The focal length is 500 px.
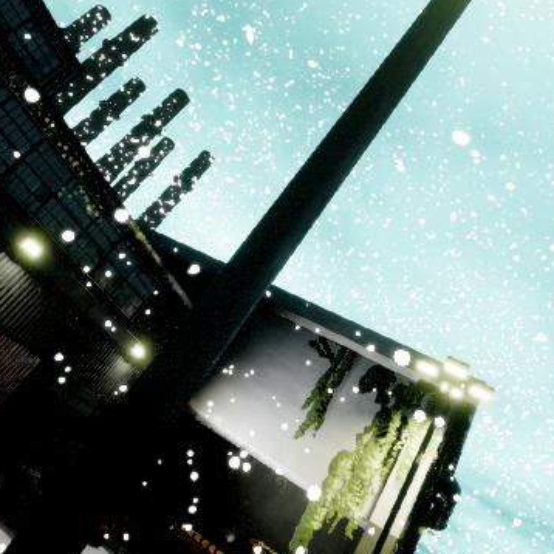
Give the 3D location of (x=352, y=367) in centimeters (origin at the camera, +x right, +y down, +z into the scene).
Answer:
(298, 347, 1941)

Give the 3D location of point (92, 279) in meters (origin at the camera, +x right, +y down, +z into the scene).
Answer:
(-5.15, 0.02, 14.28)

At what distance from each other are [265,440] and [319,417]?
7.07 ft

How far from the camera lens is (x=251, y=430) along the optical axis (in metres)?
17.7

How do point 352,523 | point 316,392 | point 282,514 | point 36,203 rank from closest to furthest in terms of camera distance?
1. point 36,203
2. point 352,523
3. point 316,392
4. point 282,514

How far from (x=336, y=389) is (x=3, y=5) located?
1588 cm

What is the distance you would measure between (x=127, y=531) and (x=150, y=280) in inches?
362

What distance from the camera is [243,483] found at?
72.1 ft

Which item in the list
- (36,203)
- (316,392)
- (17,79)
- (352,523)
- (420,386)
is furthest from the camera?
(316,392)

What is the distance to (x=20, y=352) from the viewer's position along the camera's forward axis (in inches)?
556

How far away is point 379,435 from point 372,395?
150 cm

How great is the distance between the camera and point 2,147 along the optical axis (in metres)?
10.8

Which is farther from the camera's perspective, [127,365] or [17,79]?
[127,365]

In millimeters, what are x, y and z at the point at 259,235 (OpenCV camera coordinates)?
(-81, -210, 2472)

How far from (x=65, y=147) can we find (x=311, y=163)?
1086cm

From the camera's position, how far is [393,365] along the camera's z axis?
18.6m

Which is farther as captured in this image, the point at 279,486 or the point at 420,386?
the point at 279,486

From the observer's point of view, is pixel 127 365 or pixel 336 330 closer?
pixel 127 365

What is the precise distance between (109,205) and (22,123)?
3200 mm

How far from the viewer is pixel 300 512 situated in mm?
20858

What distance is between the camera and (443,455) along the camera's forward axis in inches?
686

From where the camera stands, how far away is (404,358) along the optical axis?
17.6 ft

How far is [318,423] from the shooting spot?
18506 mm
